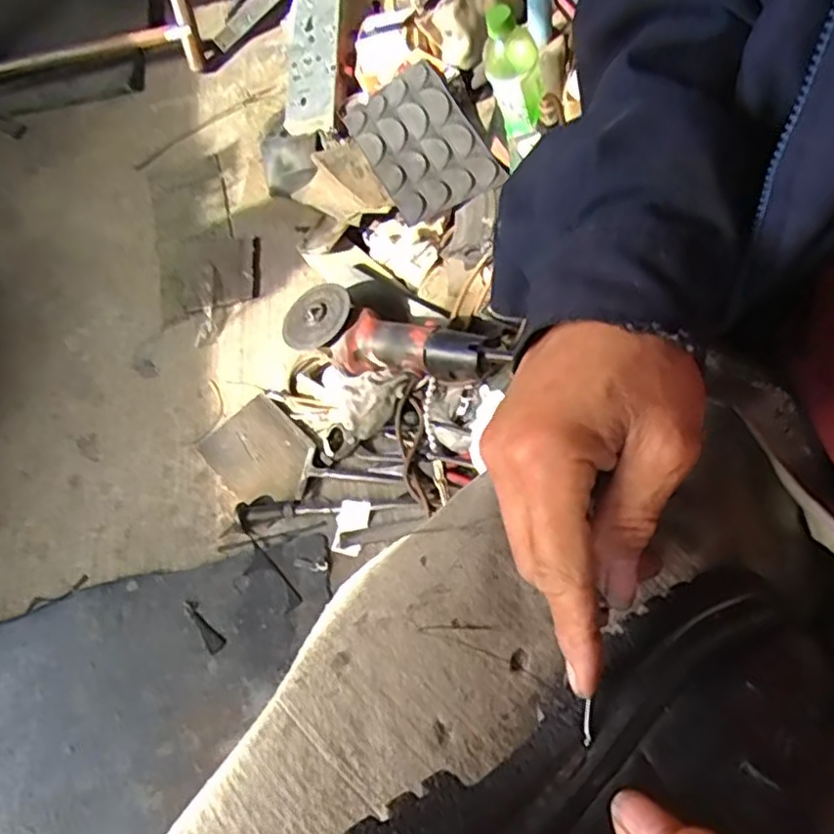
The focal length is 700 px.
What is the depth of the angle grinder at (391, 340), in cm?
76.6
